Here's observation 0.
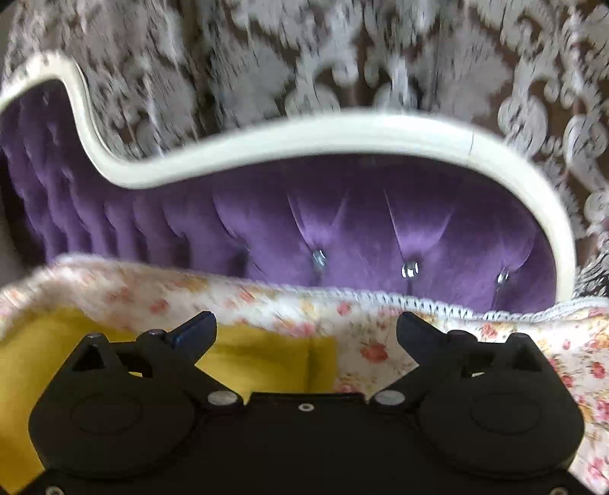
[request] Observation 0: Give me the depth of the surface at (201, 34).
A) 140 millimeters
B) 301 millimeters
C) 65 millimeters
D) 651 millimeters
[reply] B
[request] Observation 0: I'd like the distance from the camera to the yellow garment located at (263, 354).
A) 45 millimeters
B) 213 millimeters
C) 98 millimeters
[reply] B
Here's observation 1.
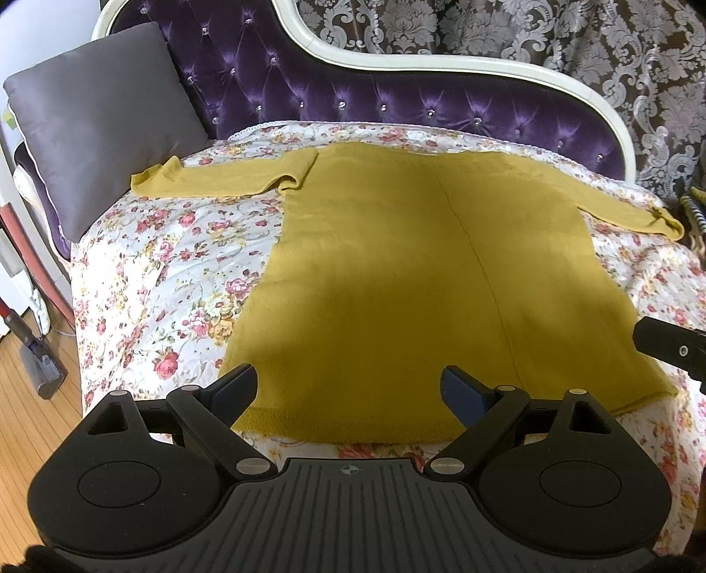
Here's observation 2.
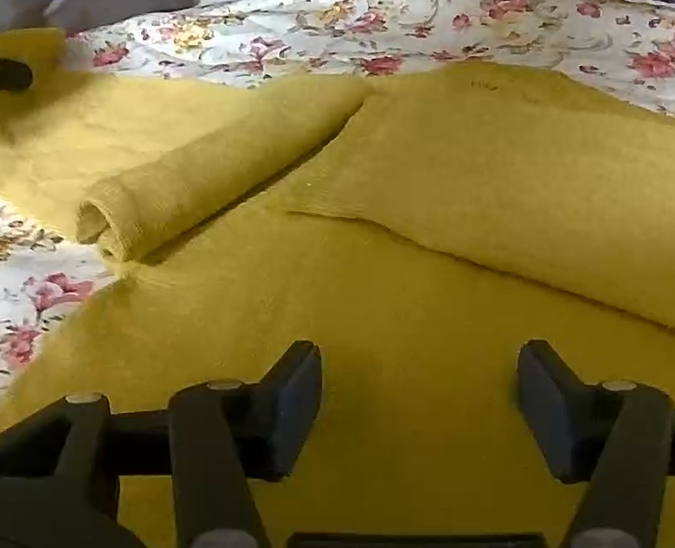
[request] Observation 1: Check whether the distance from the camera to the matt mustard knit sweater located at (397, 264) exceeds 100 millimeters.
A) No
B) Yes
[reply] B
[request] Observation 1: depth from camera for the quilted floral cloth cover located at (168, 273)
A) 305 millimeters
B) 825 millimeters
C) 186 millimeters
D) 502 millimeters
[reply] A
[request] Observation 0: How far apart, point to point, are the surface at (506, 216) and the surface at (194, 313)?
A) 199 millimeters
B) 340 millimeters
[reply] B
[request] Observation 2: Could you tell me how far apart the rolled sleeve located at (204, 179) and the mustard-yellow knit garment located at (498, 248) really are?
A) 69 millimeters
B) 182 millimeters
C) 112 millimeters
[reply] C
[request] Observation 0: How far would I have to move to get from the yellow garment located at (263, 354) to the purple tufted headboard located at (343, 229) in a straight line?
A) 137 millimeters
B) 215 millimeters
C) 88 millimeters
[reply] A
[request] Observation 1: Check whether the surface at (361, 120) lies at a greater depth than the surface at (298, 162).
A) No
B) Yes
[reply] B
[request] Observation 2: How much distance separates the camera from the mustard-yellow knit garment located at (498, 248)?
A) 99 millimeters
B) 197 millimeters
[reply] B
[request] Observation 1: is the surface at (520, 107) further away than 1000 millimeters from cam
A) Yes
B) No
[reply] B
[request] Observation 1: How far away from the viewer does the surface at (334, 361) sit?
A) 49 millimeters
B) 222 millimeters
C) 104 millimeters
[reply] B
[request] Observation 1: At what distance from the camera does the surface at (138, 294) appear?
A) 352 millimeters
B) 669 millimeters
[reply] A
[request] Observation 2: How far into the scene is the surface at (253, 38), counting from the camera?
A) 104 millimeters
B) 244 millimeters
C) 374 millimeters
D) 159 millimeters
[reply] C
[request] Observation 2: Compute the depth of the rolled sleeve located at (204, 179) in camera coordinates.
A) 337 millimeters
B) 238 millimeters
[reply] B
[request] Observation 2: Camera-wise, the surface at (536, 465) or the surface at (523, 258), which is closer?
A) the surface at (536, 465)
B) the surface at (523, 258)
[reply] A
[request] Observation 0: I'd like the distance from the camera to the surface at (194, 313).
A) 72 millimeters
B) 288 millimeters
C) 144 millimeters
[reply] B
